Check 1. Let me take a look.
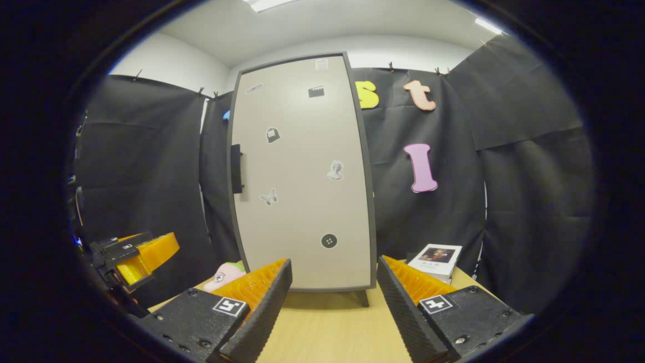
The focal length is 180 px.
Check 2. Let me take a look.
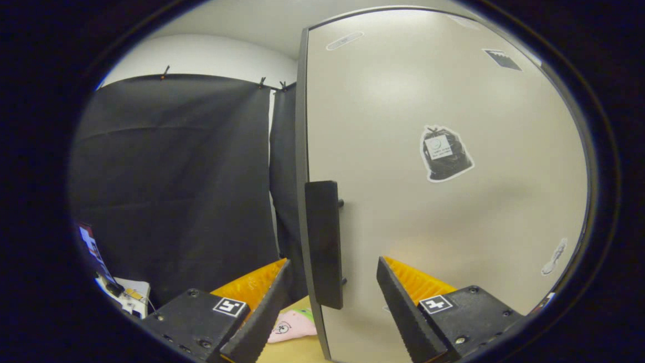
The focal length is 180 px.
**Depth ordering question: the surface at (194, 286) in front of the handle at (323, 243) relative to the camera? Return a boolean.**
false

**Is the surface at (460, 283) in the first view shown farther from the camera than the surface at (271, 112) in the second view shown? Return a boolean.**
false

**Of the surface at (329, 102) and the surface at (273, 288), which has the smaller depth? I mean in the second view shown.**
the surface at (273, 288)

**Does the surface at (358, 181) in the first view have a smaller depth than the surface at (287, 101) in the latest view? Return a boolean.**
true

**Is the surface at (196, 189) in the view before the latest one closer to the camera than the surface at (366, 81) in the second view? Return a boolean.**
false

